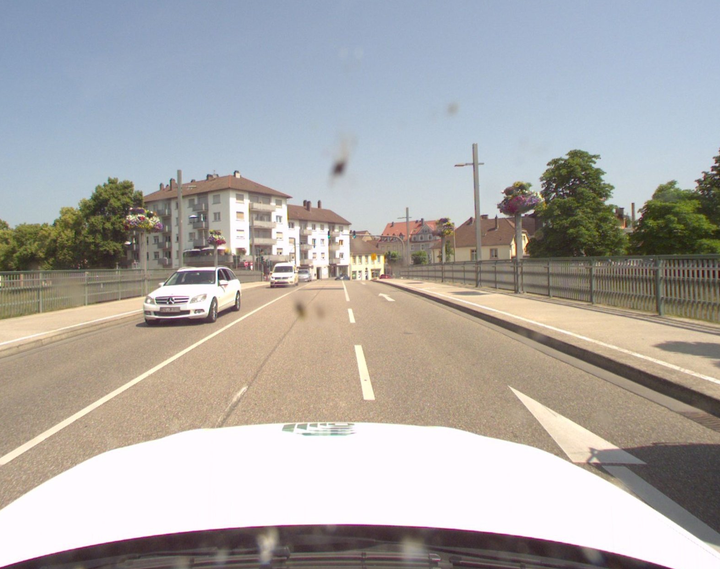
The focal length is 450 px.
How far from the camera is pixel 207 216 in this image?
231 ft

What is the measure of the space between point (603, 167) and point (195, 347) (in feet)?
152

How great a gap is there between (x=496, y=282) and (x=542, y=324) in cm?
1119

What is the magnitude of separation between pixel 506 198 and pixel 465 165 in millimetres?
4909

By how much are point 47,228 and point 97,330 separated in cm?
7617

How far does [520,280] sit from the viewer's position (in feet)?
58.0

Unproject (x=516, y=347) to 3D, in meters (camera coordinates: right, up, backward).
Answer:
(2.54, -1.01, -7.82)

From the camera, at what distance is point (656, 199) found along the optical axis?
155ft

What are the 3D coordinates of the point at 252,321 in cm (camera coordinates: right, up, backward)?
(-279, -92, -1123)

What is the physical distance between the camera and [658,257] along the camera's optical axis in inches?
1887

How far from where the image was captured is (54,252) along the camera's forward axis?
69434mm

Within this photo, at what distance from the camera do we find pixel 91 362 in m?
6.73

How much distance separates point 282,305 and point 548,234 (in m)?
40.3

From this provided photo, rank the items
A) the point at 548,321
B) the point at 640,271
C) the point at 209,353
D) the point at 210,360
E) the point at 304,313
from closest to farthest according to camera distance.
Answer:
the point at 210,360 → the point at 209,353 → the point at 548,321 → the point at 640,271 → the point at 304,313

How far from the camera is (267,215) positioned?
74.7 metres

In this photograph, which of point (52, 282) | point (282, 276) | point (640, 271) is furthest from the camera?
point (282, 276)

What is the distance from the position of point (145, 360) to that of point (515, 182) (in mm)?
14353

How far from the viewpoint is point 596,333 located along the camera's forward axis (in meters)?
8.24

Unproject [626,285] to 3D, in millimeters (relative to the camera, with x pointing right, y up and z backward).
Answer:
(6264, 9, -11438)

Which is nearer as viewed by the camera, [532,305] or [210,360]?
[210,360]

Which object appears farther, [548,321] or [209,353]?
[548,321]

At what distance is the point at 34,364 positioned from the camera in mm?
6752

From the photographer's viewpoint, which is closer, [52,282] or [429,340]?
[429,340]
